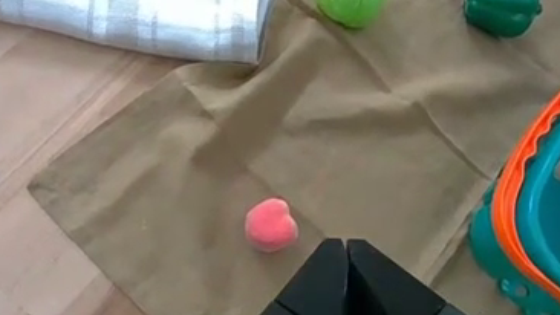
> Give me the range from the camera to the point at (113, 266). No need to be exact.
0.30 meters
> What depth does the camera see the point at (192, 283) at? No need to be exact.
0.30 meters
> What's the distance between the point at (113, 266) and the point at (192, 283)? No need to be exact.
0.05 meters
